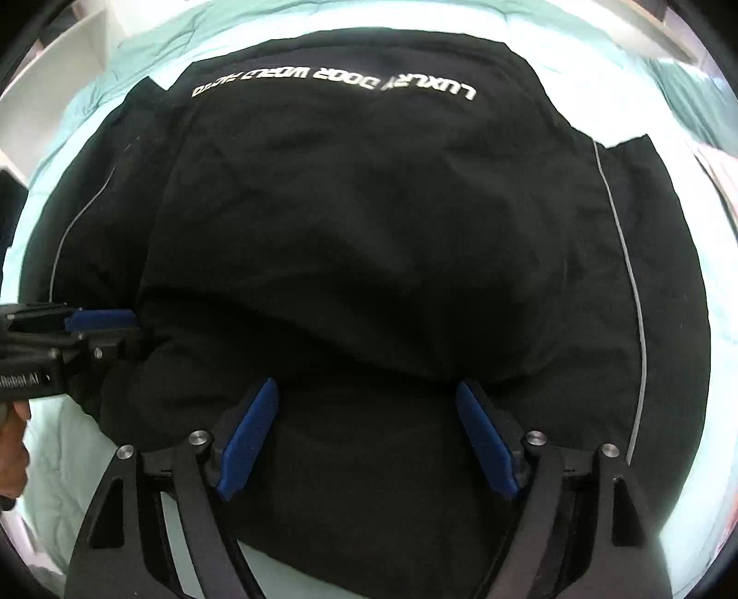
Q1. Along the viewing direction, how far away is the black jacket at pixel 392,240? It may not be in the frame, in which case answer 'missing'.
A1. 9.1 cm.

